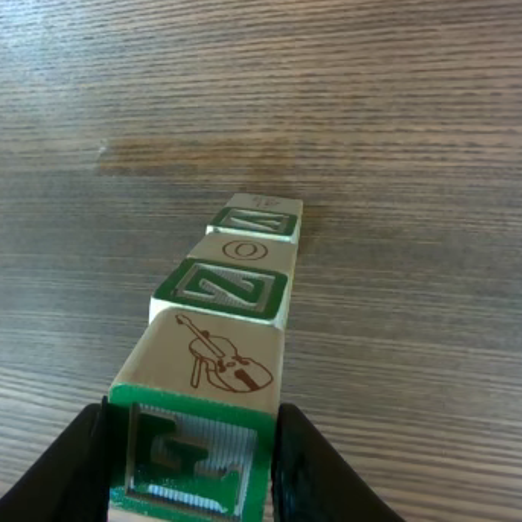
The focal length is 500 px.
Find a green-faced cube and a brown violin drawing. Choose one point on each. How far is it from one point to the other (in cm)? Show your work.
Green-faced cube: pixel (200, 378), depth ≈ 9.0 cm
Brown violin drawing: pixel (236, 375), depth ≈ 9.2 cm
Offset in the image plane ≈ 0.7 cm
Depth offset = 9.2 − 9.0 = 0.2 cm
Distance = √(offset in the image plane² + depth offset²) = √(0.7² + 0.2²) = 0.7 cm
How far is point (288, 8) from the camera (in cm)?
19.9
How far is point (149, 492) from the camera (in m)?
0.09
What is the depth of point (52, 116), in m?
0.24
